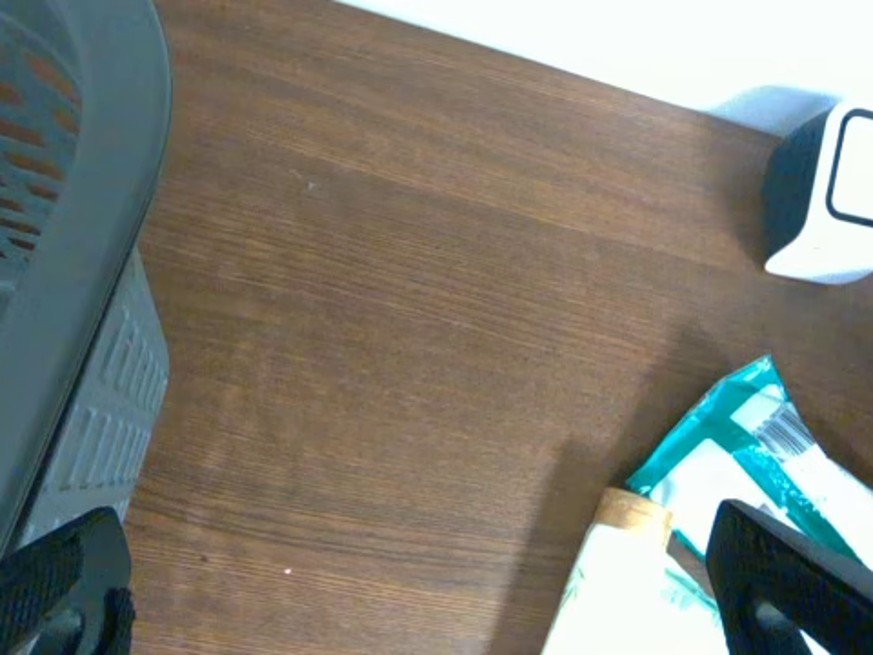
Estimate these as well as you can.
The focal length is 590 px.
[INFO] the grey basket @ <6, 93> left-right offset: Left: 14 centimetres
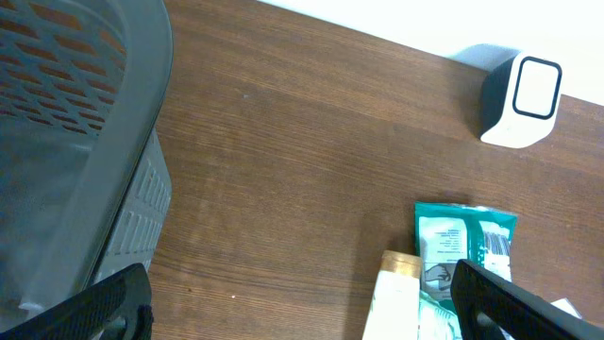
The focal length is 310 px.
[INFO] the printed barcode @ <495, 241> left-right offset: Right: 26 centimetres
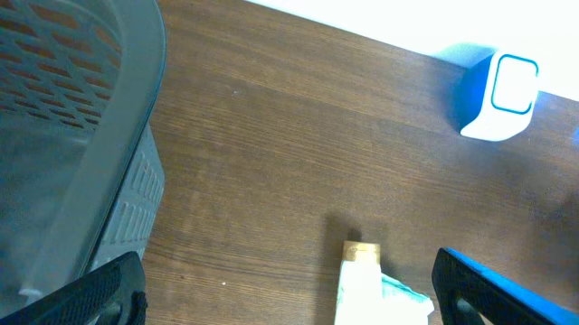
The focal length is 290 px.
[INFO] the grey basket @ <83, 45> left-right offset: Left: 14 centimetres
